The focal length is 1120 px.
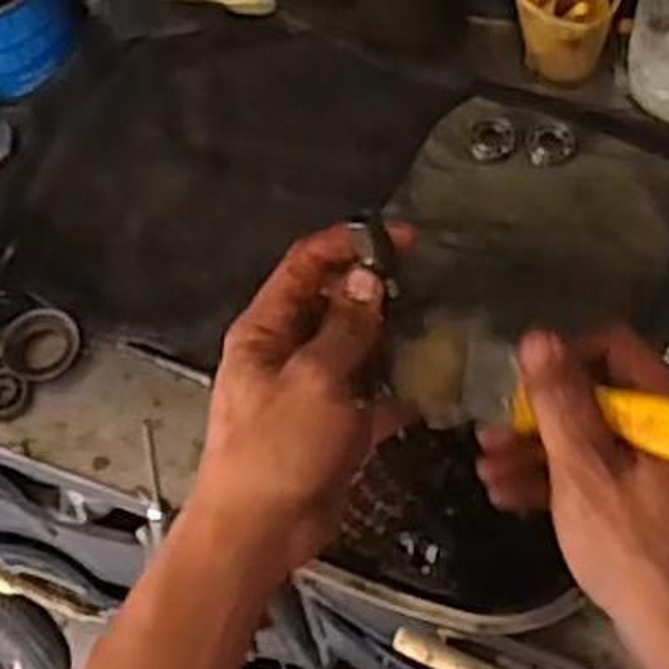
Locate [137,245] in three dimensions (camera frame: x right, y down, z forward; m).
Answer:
(-0.120, -0.055, 0.692)

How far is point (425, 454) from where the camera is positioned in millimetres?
615

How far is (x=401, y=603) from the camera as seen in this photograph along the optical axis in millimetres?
578

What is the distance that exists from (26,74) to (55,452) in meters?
0.256

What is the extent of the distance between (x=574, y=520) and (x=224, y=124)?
1.356ft

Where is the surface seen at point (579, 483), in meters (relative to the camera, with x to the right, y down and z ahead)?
(0.093, 0.056, 0.423)

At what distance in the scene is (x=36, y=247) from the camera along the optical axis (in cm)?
71.3

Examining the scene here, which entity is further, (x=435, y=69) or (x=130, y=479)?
(x=435, y=69)

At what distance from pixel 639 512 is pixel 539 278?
0.283 m

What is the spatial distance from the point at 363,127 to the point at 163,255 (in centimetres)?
15.7

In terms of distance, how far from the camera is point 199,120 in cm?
74.5

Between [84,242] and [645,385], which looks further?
[84,242]

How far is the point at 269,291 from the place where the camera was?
48.3cm

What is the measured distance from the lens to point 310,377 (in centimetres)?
44.7

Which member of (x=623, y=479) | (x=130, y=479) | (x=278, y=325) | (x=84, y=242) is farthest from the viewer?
(x=84, y=242)

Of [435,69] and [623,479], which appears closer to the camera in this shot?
[623,479]

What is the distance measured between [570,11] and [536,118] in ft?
0.241

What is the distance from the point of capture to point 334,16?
750 mm

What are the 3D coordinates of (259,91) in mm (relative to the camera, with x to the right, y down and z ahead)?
(-50, -162, 744)

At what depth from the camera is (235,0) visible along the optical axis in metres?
0.766

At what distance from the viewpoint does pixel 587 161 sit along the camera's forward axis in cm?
70.4

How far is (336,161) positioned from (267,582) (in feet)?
1.141

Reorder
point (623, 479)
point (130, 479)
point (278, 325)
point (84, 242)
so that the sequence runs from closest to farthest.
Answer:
1. point (623, 479)
2. point (278, 325)
3. point (130, 479)
4. point (84, 242)
